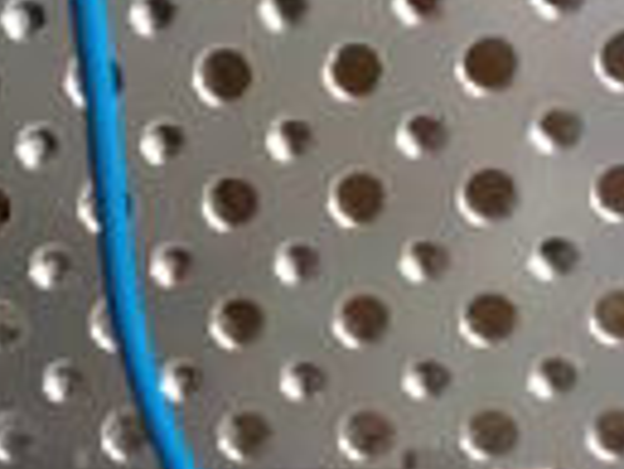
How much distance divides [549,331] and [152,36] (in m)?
0.08

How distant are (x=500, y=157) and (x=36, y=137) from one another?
2.89 inches

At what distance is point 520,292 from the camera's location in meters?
0.23

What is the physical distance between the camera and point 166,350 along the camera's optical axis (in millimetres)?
238

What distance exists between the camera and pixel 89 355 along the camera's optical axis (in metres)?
0.24

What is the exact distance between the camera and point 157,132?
232 millimetres

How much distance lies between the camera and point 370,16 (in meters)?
0.22

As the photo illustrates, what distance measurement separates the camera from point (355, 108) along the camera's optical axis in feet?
0.74

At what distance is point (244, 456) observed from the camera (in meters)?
0.24

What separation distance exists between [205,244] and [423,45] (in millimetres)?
46

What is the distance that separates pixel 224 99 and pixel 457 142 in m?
0.04

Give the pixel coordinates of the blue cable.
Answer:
(99, 108)

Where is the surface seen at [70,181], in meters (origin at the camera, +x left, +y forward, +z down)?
(0.039, 0.231, -0.008)

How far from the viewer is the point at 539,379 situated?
23.8cm

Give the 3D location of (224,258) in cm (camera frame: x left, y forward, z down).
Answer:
(1.4, 23.3, 0.4)
